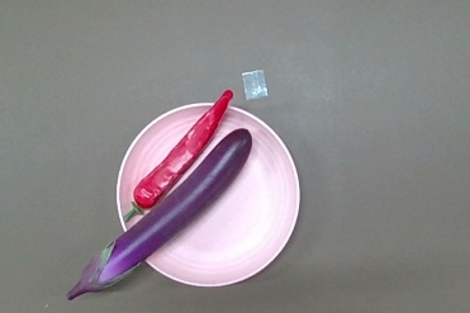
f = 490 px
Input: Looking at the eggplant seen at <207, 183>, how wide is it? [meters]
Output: 0.035
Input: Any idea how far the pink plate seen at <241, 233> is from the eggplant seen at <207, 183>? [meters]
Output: 0.078
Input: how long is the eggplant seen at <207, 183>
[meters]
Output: 0.235
